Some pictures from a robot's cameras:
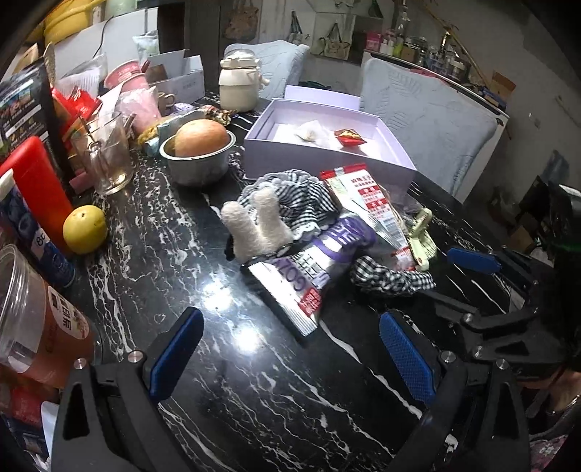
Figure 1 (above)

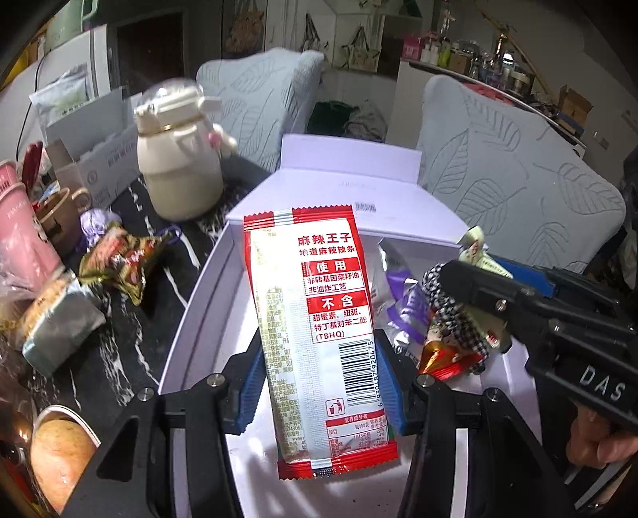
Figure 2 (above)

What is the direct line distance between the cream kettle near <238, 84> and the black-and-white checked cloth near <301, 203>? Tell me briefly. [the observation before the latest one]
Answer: Roughly 395 millimetres in a straight line.
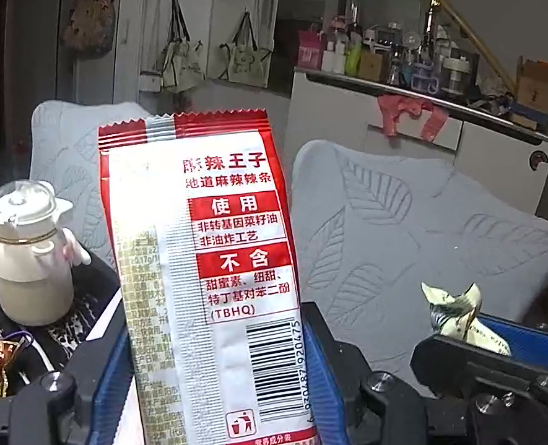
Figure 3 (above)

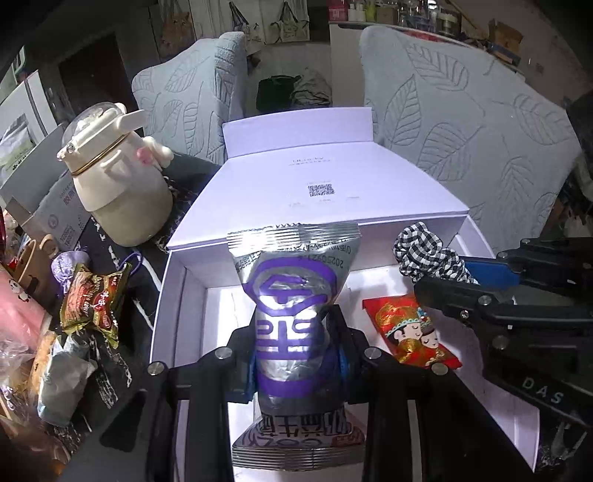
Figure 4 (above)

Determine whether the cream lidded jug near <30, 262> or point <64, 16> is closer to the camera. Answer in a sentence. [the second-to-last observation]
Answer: That's the cream lidded jug near <30, 262>.
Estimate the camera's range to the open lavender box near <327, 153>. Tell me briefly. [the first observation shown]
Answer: About 241 millimetres from the camera.
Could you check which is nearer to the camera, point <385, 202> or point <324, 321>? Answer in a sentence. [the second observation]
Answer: Point <324, 321> is nearer.
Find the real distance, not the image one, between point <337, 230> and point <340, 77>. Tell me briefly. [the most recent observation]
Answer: 1525 millimetres or so.
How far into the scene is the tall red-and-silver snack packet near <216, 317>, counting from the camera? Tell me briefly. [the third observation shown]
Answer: Depth: 101 millimetres.
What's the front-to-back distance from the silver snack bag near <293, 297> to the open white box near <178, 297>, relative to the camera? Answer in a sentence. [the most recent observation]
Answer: The open white box near <178, 297> is farther by 60 millimetres.
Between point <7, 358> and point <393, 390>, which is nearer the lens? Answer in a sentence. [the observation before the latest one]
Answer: Point <393, 390> is closer to the camera.
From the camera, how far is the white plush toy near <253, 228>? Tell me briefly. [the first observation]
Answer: 171 millimetres, roughly.
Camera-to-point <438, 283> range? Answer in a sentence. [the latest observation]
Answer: It's roughly 104 millimetres from the lens.
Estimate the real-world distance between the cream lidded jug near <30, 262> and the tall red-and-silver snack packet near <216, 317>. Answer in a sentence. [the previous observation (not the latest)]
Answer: I'd say 326 millimetres.
